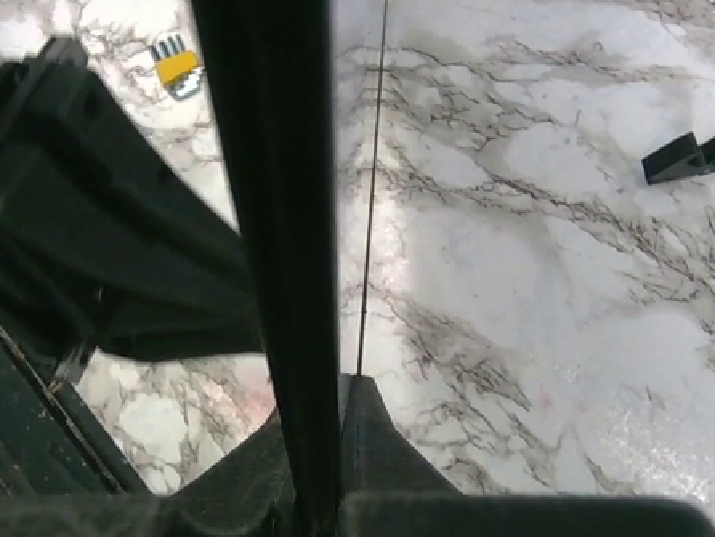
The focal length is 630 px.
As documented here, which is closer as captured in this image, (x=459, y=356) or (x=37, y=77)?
(x=37, y=77)

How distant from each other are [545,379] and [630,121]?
0.552 feet

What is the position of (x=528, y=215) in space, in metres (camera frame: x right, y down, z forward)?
(0.105, -0.032, 0.390)

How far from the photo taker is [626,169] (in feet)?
1.248

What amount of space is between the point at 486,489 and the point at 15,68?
29.9cm

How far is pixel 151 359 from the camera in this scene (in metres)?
0.243

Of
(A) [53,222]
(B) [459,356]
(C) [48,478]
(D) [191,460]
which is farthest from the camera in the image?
(C) [48,478]

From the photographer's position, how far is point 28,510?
0.109ft

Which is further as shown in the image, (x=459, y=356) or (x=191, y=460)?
(x=191, y=460)

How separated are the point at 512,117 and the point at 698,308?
16.4 centimetres

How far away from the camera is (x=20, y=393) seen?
0.461 metres

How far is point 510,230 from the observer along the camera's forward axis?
0.390 m

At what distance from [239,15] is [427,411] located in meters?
0.346

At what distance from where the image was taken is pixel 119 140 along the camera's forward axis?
0.638ft

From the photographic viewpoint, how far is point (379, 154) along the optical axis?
43.4 centimetres

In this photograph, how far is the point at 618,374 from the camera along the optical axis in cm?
34.6

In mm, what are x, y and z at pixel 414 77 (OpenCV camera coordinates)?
(39, -132, 443)

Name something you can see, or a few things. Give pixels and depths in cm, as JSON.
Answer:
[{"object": "black strip", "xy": [265, 159], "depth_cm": 5.2}]
